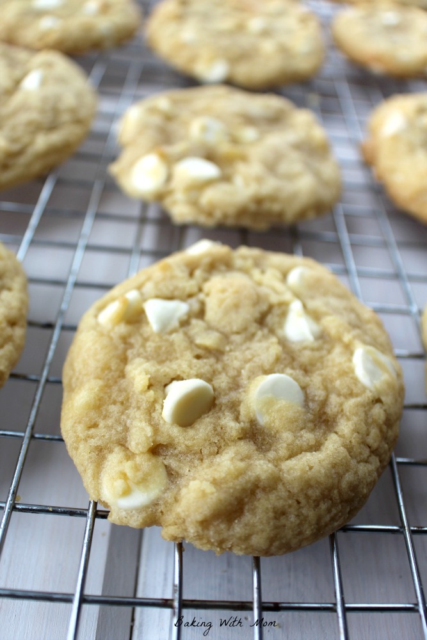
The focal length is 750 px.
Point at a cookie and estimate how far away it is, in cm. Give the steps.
Position in the image: (232, 399)
Endpoints: (63, 386), (399, 412)
Size in pixels = sqrt((399 - 63)^2 + (412 - 386)^2) = 337 px
Physical size ≈ 6.9 cm
Distance from the camera = focal length * physical size / size in pixels = 750 * 6.9 / 337 = 15.4 cm
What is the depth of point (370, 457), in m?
0.153
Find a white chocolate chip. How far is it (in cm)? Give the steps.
Position in the image: (134, 487)
Endpoints: (104, 498), (166, 470)
Size in pixels = sqrt((166 - 104)^2 + (498 - 470)^2) = 68 px
Physical size ≈ 1.3 cm
Distance from the camera = focal length * physical size / size in pixels = 750 * 1.3 / 68 = 14.3 cm
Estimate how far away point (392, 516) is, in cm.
16.5
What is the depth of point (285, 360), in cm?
16.3
